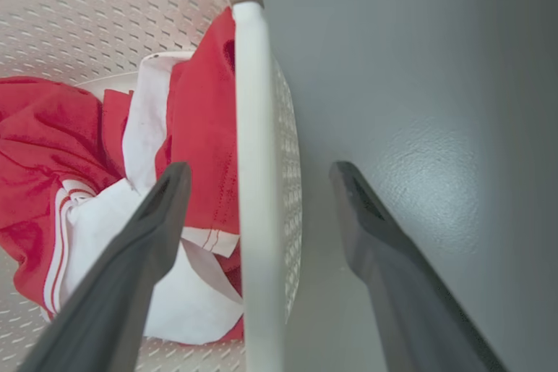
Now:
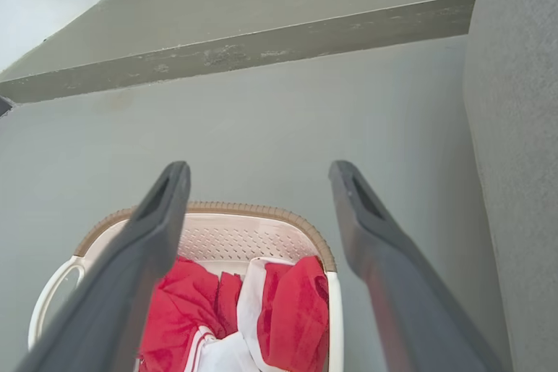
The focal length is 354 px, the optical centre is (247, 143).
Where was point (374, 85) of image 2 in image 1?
out of view
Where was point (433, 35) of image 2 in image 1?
out of view
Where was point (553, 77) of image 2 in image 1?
out of view
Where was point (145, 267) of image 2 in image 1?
on the gripper
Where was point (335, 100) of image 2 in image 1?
out of view
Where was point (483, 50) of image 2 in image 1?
out of view
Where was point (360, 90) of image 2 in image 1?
out of view
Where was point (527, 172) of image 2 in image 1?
out of view
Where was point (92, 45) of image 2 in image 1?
out of view
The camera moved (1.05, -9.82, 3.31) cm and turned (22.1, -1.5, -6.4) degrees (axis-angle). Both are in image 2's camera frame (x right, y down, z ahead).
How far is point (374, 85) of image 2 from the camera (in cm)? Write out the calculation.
Match in image 1: out of view, so can't triangulate
Depth ≈ 53.8 cm
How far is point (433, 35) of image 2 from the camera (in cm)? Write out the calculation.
Match in image 1: out of view, so can't triangulate
Depth ≈ 53.9 cm
